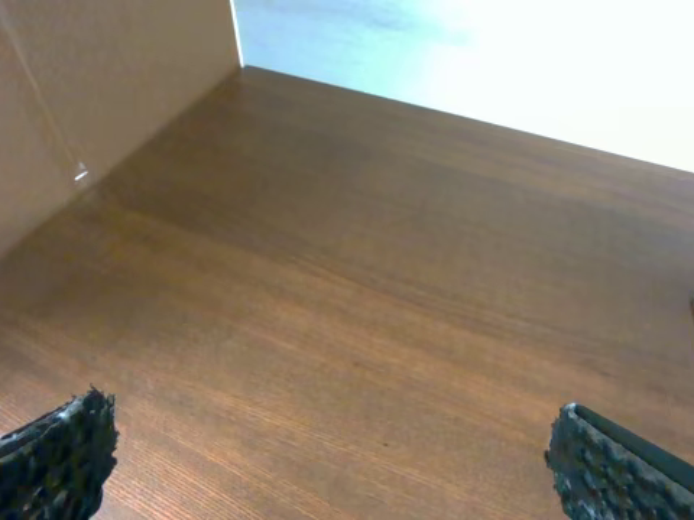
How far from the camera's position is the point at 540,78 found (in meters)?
0.705

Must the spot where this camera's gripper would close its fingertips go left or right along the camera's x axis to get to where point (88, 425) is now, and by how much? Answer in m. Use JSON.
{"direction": "left", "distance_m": 0.045}

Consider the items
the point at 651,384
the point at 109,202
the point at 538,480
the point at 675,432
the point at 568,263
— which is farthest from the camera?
the point at 109,202

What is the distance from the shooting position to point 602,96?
0.687 m

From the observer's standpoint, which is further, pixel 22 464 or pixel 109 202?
pixel 109 202

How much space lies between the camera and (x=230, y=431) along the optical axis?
41.8 centimetres

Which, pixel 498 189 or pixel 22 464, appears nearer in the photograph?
pixel 22 464

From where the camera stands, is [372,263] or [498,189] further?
[498,189]

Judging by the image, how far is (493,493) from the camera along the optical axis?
391 mm

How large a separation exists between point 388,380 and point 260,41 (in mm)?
669

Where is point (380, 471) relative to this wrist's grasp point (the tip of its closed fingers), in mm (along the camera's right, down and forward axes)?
(31, 147, 304)

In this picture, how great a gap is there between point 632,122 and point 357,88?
0.438 metres

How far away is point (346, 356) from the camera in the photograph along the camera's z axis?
474 mm

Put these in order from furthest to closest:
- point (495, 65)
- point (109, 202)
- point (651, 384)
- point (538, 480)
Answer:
point (495, 65), point (109, 202), point (651, 384), point (538, 480)

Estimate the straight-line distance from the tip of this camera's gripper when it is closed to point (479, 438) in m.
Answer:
0.371

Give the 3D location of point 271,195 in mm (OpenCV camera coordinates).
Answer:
(-103, -87, 636)

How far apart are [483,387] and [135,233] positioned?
1.449 ft

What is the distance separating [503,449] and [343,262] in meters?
0.262

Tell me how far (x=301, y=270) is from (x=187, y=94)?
0.420 metres

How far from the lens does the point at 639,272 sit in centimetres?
56.7

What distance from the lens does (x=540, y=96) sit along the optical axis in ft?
2.366

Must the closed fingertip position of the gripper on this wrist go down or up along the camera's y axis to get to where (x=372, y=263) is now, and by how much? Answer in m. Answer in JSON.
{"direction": "up", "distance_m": 0.030}

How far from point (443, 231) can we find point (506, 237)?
0.266 ft

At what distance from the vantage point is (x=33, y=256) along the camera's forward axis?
54.5 cm

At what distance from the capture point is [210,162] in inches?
26.82

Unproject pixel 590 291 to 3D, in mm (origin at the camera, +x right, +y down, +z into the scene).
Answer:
(282, 36, 544)

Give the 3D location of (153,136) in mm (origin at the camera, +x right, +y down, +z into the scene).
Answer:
(-298, -191, 719)
